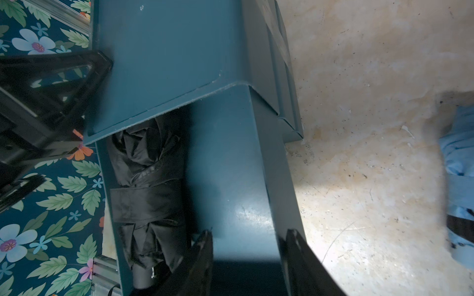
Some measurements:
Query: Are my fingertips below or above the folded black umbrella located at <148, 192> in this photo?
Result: Below.
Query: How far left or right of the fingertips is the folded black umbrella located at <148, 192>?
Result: 8.4 cm left.
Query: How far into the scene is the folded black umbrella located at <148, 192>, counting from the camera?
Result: 14.6 cm.
